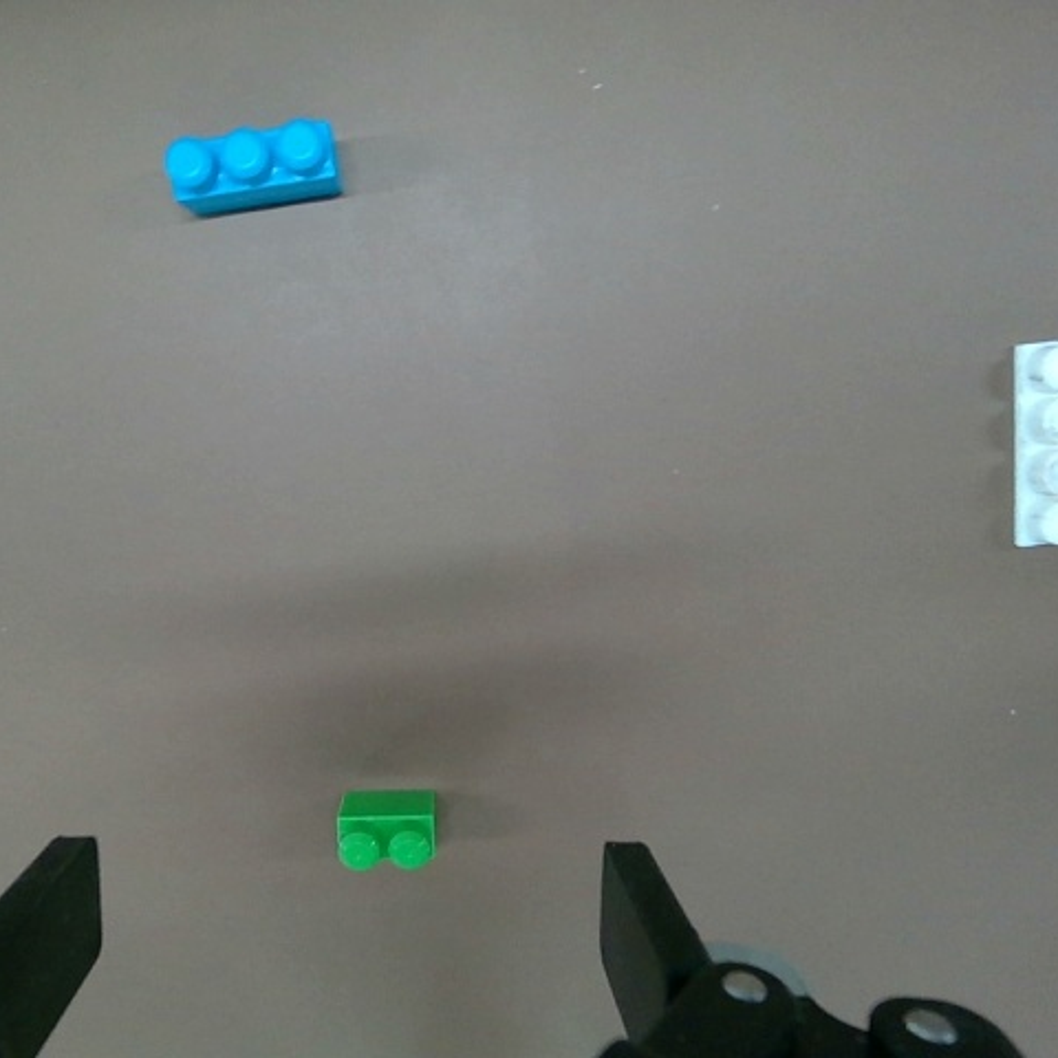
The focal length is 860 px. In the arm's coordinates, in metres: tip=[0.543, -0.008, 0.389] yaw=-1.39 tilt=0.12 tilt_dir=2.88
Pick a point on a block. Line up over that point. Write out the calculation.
Block: at (252, 166)
Spot straight below the gripper: (422, 516)
Gap right in the image ≈ -0.089 m
Gap up in the image ≈ 0.207 m
Image right, in the arm's axes = (cos(yaw), sin(yaw)) = (cos(-1.39), sin(-1.39)) = (0.180, -0.984)
Image up, in the arm's axes = (-sin(yaw), cos(yaw)) = (0.984, 0.180)
Move = gap right × image right + gap up × image up = -0.089 × (0.180, -0.984) + 0.207 × (0.984, 0.180) = (0.188, 0.125) m
Goal = tip + move = (0.543, -0.008) + (0.188, 0.125) = (0.731, 0.117) m
Distance to move = √(0.188² + 0.125²) = 0.226 m
Lined up before moving (within 0.02 m)? 0.226 ≥ 0.02, so no
